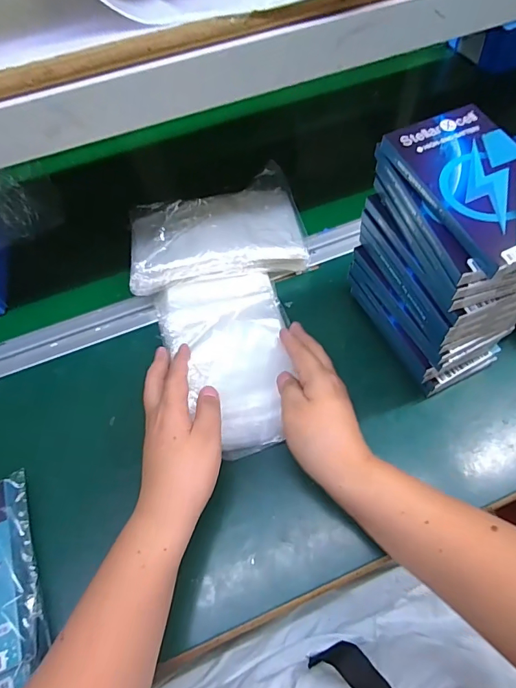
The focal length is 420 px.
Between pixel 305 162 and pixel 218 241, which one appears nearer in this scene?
pixel 218 241

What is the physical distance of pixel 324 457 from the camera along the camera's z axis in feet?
0.977

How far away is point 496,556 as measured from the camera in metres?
0.247

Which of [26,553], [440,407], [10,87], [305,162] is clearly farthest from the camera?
[305,162]

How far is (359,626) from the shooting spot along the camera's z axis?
0.390 meters

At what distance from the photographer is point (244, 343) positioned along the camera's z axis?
1.324 ft

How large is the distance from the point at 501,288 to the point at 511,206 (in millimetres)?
54

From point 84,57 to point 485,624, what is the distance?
0.458m

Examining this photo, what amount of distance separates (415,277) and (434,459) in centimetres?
16.0

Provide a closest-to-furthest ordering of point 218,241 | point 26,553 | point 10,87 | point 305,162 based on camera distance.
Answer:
point 10,87
point 26,553
point 218,241
point 305,162

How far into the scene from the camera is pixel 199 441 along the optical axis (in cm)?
31.1

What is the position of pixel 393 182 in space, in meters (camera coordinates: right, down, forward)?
(0.103, -0.120, 0.309)

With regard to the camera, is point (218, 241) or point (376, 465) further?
point (218, 241)

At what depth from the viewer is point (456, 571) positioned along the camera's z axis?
257mm

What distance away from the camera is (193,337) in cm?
40.1

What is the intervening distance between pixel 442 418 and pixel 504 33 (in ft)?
1.932

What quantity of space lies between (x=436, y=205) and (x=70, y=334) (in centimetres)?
38.6

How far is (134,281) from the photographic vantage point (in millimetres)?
431

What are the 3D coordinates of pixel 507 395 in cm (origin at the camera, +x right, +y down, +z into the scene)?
(23.9, 5.0, 37.6)

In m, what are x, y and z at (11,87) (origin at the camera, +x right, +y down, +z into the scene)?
(-0.155, -0.162, 0.286)

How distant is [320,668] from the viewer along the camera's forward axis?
1.073 feet

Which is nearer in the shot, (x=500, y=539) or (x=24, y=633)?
(x=500, y=539)

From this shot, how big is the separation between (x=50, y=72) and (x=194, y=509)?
1.010 ft
